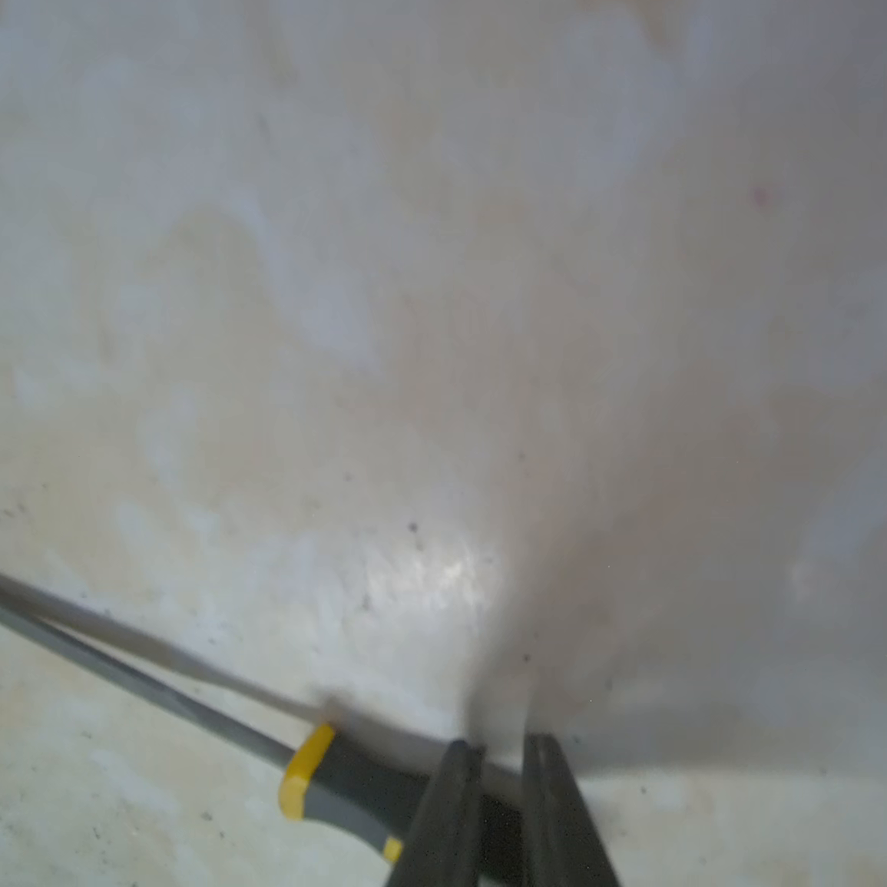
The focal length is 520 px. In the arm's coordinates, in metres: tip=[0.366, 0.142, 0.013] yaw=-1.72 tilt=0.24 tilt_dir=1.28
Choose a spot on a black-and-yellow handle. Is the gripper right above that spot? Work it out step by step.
Black-and-yellow handle: at (342, 789)
Spot straight below the gripper: (508, 742)
Offset right in the image ≈ -0.030 m
Offset up in the image ≈ -0.011 m
Image right, in the arm's axes = (cos(yaw), sin(yaw)) = (cos(-1.72), sin(-1.72)) = (-0.149, -0.989)
Image up, in the arm's axes = (-sin(yaw), cos(yaw)) = (0.989, -0.149)
Move = offset right × image right + offset up × image up = -0.030 × (-0.149, -0.989) + (-0.011) × (0.989, -0.149) = (-0.006, 0.031) m
Goal = tip + move = (0.366, 0.142) + (-0.006, 0.031) = (0.360, 0.173) m
Length of the move = √((-0.006)² + 0.031²) = 0.032 m
Lined up (within 0.02 m)? 0.032 ≥ 0.02, so no
